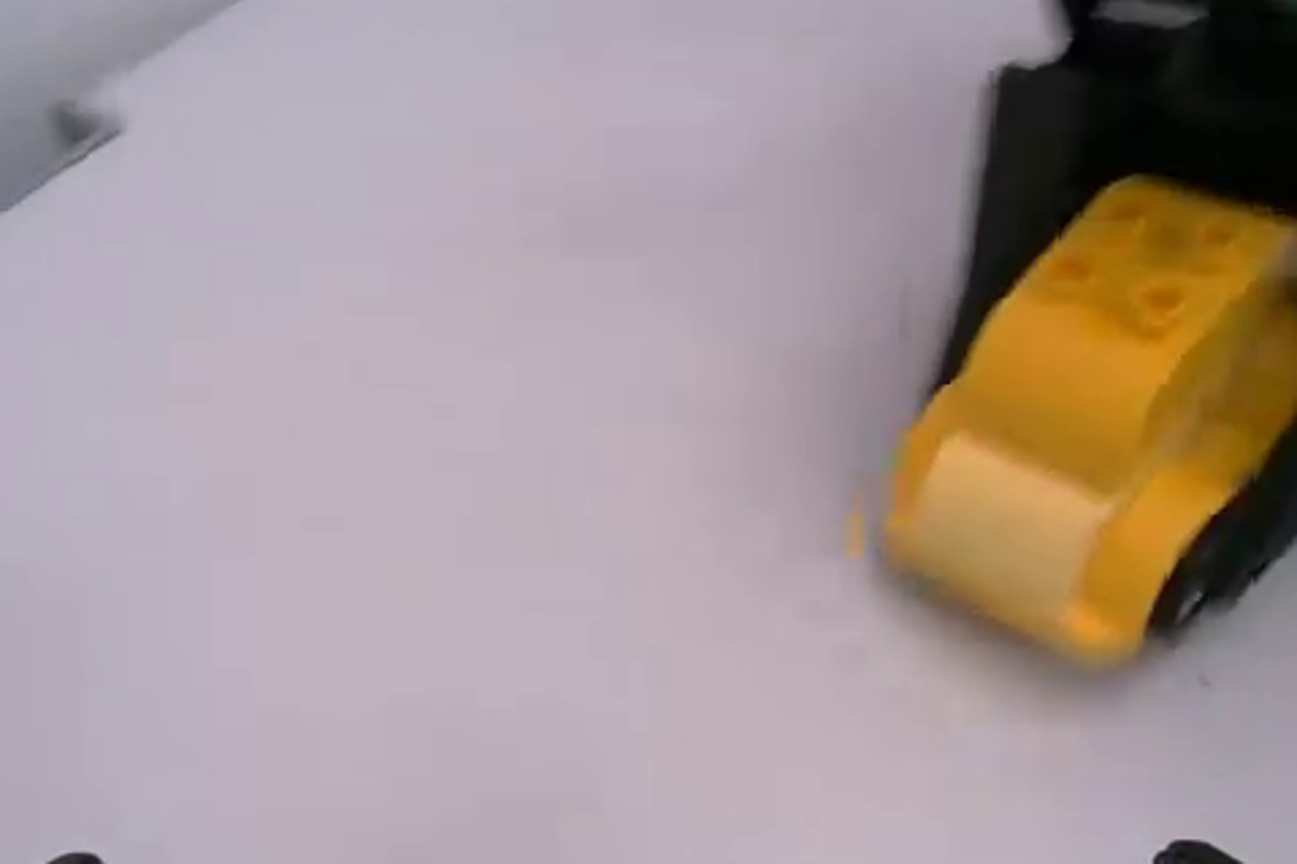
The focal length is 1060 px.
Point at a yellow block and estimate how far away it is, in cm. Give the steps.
Pixel: (1130, 385)
Opposite edges: (977, 608), (1247, 209)
Apparent span = sqrt((1247 - 977)^2 + (608 - 209)^2) = 482 px
True span ≈ 8.5 cm
Distance = focal length * true span / apparent span = 1060 * 8.5 / 482 = 18.7 cm
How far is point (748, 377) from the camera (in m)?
0.265
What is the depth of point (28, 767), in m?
0.215
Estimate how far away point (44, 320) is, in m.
0.305
